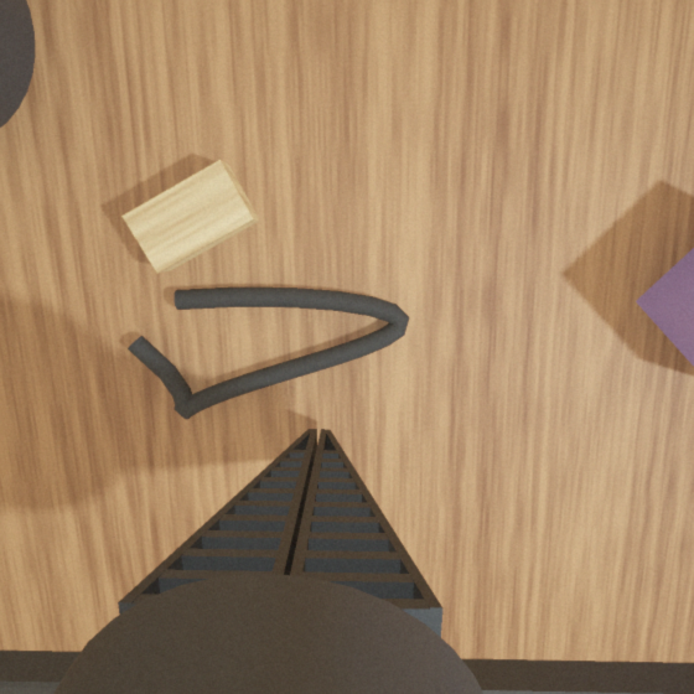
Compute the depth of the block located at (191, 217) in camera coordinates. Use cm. 13.5 cm.
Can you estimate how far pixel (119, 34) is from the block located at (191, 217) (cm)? 5.5 cm.
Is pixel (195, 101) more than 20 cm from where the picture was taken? No.
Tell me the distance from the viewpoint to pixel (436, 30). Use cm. 13.9 cm.
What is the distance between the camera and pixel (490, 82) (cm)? 14.2 cm.
